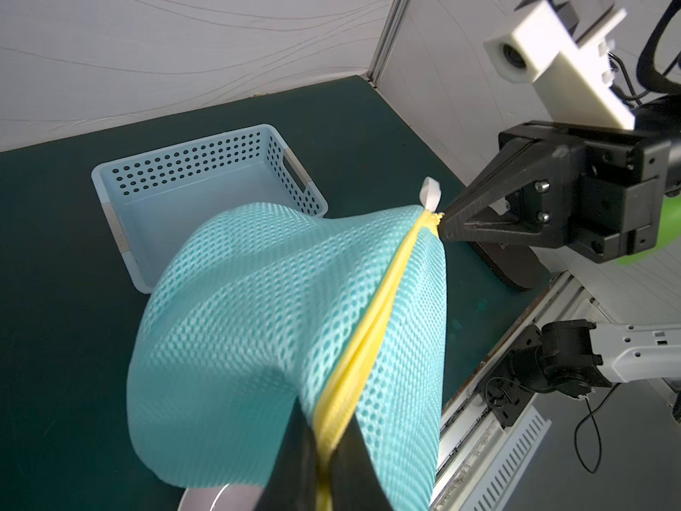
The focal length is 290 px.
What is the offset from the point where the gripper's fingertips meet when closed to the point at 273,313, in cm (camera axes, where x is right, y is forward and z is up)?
(-1.8, 0.2, 2.9)

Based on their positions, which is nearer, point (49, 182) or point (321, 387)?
point (321, 387)

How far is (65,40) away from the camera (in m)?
0.401

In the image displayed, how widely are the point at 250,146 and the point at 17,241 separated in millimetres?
373

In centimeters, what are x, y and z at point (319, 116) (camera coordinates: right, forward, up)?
(-5.4, 70.1, 32.3)

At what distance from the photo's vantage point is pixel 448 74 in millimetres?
725

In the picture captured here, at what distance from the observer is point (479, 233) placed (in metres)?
0.202

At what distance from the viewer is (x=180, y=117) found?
0.574 m

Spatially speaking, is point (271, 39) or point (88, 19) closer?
point (88, 19)

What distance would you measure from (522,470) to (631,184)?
18.63 inches

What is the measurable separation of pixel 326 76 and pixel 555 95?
2.399 ft

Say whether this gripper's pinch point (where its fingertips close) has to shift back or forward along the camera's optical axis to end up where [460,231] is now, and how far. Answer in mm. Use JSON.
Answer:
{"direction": "forward", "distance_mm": 106}

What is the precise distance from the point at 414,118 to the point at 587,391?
27.85 inches

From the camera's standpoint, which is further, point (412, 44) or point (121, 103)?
point (412, 44)

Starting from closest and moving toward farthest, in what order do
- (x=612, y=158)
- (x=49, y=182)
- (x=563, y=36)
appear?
(x=563, y=36)
(x=612, y=158)
(x=49, y=182)

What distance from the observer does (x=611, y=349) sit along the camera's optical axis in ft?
1.311

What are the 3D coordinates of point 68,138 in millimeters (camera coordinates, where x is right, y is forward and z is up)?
(-491, 481, 197)

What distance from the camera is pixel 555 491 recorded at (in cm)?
46.9

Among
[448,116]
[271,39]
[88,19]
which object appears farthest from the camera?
[448,116]

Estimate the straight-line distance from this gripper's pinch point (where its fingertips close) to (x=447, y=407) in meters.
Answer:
0.457

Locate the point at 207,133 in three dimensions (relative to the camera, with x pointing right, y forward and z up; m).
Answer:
(-0.278, 0.575, 0.237)

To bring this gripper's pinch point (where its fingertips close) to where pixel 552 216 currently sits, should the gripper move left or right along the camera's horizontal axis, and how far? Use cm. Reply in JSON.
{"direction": "right", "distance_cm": 14.5}

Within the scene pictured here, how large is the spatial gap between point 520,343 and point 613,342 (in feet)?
0.557

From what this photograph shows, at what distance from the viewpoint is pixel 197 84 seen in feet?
1.893

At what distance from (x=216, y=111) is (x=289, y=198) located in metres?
0.268

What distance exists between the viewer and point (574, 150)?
0.182 m

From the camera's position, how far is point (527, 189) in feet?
0.647
